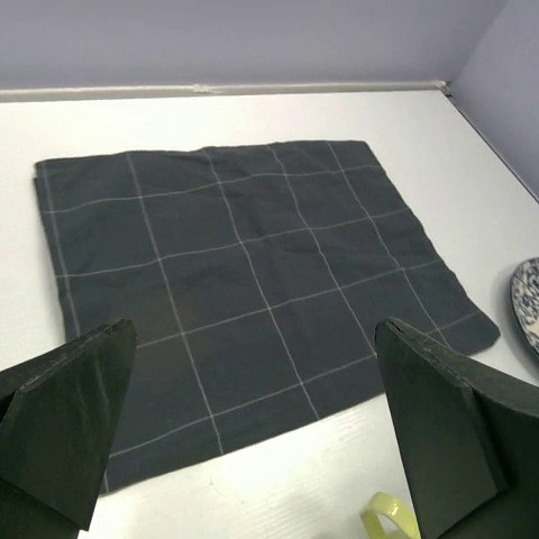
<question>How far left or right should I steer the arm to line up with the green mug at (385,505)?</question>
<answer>right 8.6 centimetres</answer>
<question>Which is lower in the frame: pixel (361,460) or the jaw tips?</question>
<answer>pixel (361,460)</answer>
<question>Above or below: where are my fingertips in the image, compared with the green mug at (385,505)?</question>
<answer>above</answer>
